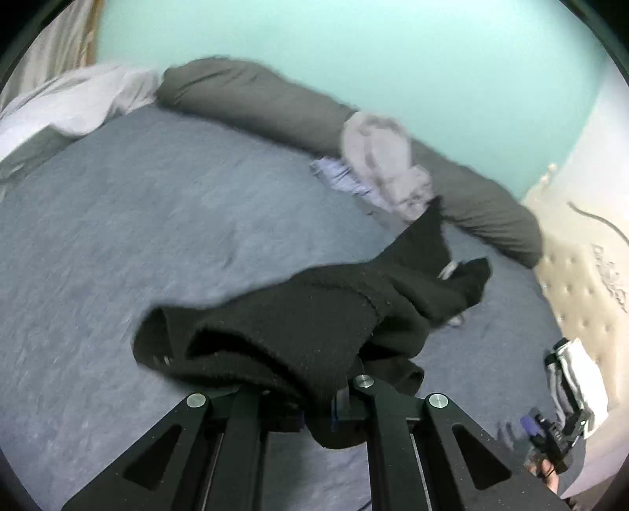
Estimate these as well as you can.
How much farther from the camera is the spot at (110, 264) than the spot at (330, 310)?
0.161 meters.
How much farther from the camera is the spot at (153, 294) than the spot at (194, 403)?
0.207 meters.
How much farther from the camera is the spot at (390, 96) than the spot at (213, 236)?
0.434 meters.
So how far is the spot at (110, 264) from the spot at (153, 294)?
0.093 meters.
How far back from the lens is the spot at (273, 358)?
0.077 meters.
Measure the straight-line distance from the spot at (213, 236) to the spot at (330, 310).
0.334 meters.
